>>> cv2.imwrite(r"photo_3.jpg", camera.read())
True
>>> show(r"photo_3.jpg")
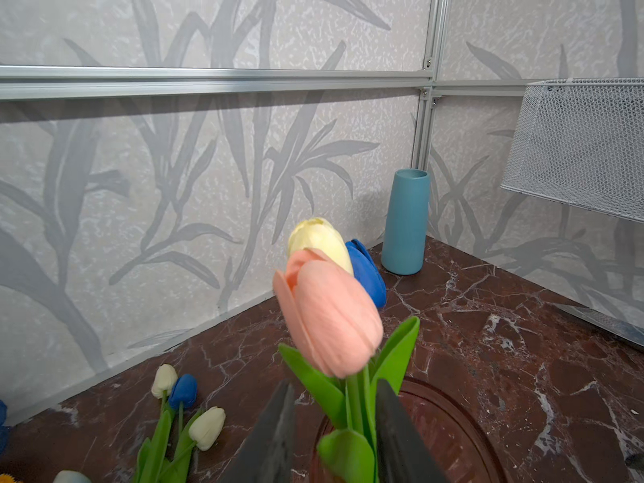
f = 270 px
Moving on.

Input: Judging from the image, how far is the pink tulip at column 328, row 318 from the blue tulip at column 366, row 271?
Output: ~6.6 centimeters
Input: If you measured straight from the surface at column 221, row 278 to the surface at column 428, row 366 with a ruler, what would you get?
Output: ~41.1 centimeters
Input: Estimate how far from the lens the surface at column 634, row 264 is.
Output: ~49.2 centimeters
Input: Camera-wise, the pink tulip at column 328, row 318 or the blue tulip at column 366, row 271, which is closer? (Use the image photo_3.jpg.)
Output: The pink tulip
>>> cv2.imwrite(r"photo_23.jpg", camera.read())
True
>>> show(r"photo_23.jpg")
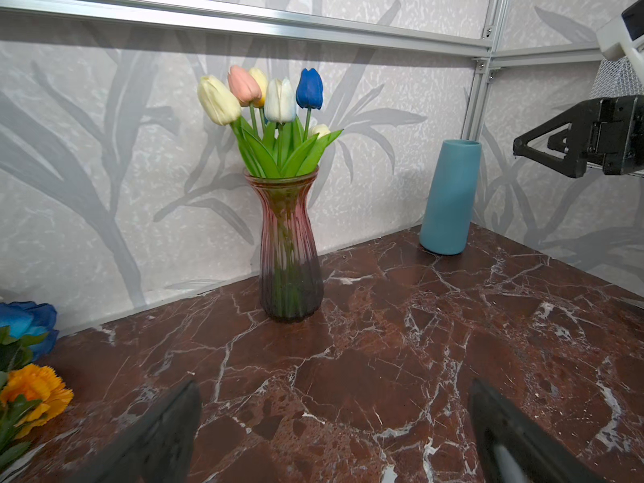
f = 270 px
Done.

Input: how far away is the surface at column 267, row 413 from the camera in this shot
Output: ~31.1 centimeters
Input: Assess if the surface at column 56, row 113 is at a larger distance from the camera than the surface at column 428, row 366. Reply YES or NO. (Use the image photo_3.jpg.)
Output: NO
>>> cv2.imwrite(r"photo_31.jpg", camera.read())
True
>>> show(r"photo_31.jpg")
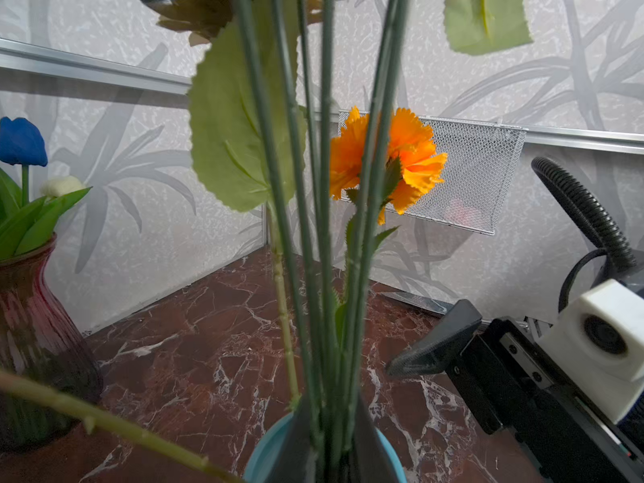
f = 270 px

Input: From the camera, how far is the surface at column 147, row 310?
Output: ~54.0 centimeters
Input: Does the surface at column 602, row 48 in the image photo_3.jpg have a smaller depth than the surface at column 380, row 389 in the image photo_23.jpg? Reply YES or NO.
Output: NO
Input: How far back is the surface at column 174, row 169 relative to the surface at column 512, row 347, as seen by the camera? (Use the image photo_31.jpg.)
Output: ~39.6 centimeters
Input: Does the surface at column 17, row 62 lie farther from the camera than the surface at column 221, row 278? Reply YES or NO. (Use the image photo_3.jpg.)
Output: NO
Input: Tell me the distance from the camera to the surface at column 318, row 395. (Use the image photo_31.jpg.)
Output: ~6.2 centimeters
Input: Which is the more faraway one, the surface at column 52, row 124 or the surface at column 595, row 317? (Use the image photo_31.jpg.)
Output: The surface at column 52, row 124
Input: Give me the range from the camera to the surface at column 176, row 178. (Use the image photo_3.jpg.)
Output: ~44.6 centimeters
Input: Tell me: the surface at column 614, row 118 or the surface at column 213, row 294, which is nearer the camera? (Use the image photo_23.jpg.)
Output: The surface at column 614, row 118
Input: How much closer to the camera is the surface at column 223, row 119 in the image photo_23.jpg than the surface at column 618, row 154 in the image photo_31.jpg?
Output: 17.0 centimeters
